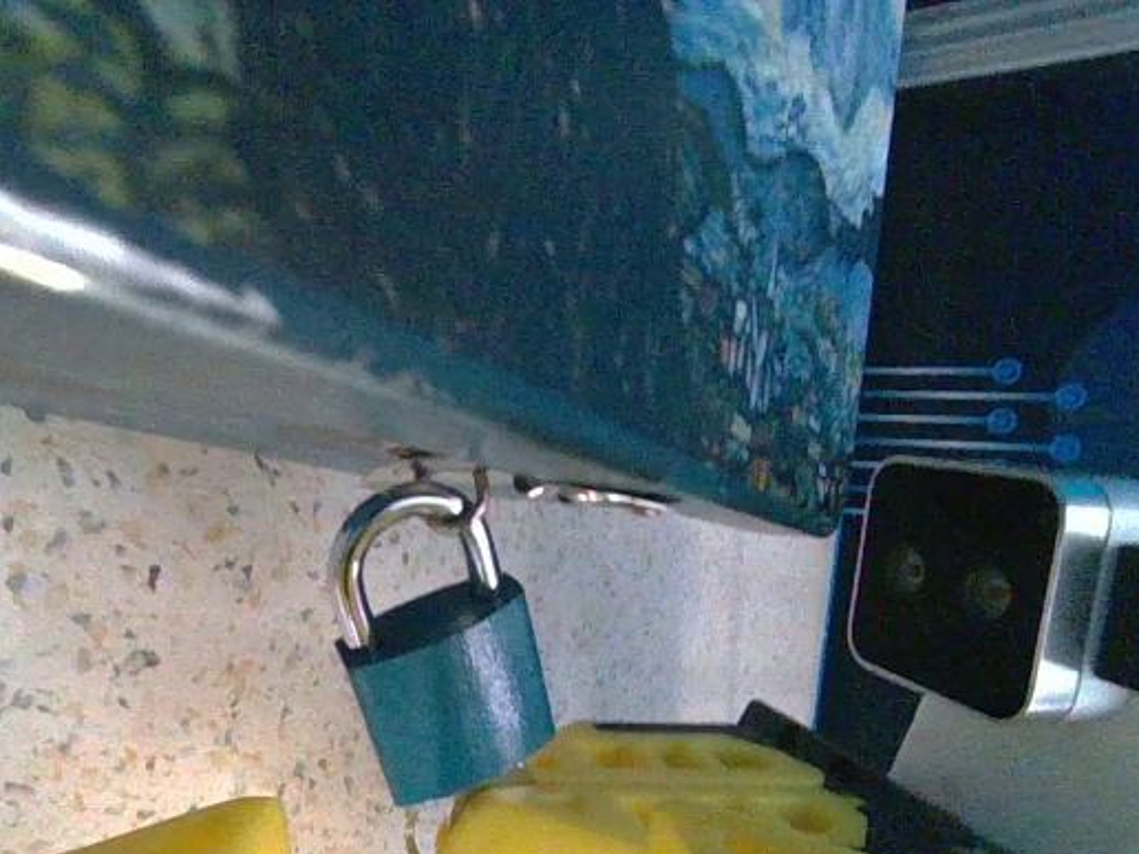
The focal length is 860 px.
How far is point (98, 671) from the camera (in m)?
0.115
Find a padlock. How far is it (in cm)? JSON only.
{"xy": [442, 667], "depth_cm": 10.7}
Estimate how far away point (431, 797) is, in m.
0.113
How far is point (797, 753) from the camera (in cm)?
17.3
